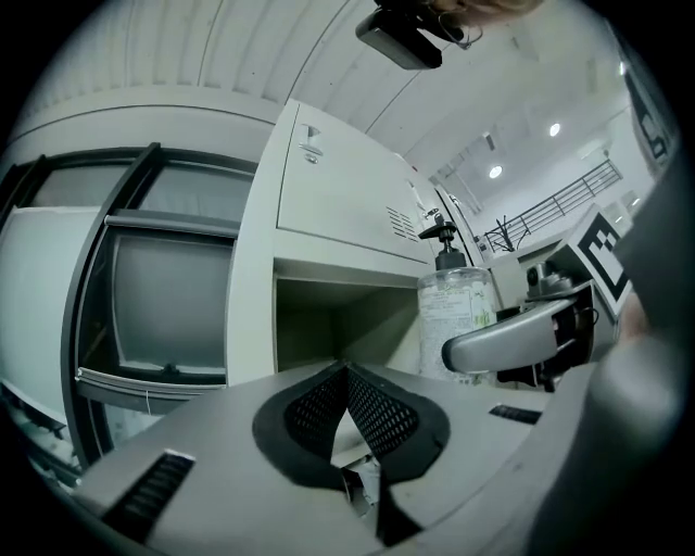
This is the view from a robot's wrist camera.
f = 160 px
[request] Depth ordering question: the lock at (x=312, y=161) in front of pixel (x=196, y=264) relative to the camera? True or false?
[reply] True.
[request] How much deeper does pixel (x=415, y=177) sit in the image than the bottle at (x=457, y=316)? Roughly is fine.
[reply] It's 36 cm deeper.
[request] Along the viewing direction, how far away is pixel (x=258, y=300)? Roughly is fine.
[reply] It's about 11 cm away.
